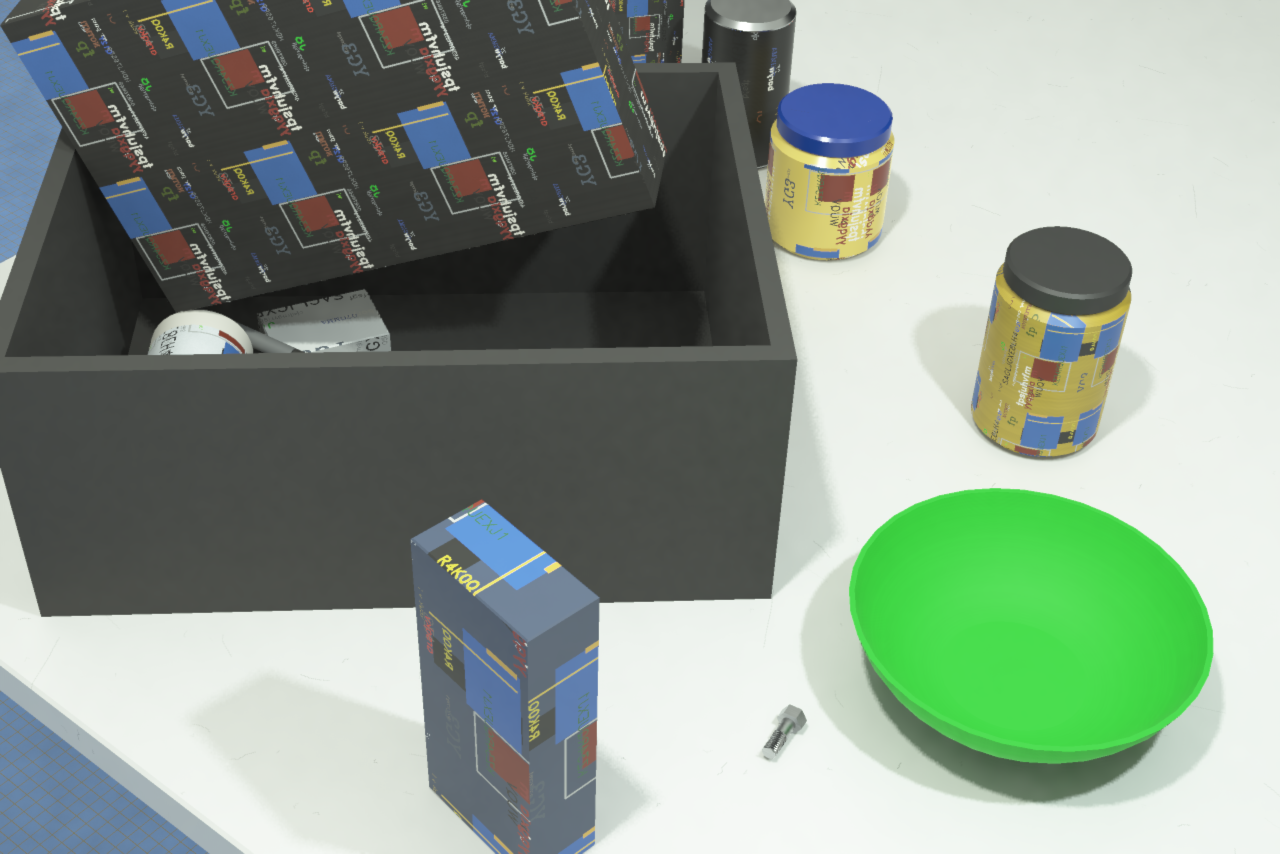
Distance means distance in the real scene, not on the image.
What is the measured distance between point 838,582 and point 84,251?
47.4cm

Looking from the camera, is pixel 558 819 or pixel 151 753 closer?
pixel 558 819

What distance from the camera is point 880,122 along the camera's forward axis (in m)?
1.198

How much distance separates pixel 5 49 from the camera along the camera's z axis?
8.874 ft

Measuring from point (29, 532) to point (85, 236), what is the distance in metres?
0.197

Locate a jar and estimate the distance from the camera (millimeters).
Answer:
(1051, 340), 1027 millimeters

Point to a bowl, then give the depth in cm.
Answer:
(1030,624), 97.6 cm

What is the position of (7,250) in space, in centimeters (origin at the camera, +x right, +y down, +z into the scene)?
(-82.1, -22.9, 230.4)

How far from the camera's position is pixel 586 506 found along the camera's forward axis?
937mm

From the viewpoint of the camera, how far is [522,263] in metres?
1.183

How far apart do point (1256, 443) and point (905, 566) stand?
0.282 metres

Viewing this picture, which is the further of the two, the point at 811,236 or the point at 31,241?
the point at 811,236

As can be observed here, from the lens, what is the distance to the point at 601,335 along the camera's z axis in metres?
1.166

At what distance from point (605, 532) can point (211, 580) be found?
8.42 inches

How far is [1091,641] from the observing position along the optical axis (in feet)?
3.166

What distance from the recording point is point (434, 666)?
32.01 inches

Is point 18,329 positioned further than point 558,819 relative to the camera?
Yes

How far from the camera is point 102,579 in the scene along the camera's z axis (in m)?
0.950

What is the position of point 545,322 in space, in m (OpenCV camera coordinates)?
(-0.063, -0.069, 1.175)
